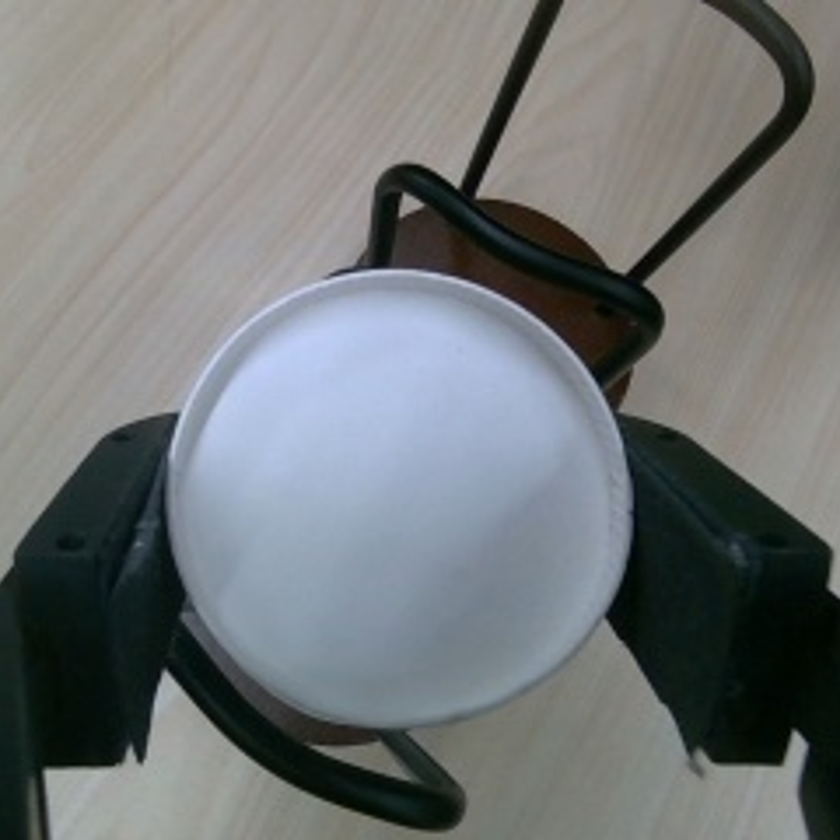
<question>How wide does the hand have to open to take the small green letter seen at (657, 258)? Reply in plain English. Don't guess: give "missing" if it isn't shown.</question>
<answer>missing</answer>
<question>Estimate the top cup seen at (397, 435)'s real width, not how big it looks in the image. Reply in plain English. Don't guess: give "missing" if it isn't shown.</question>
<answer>Approximately 5.0cm.</answer>
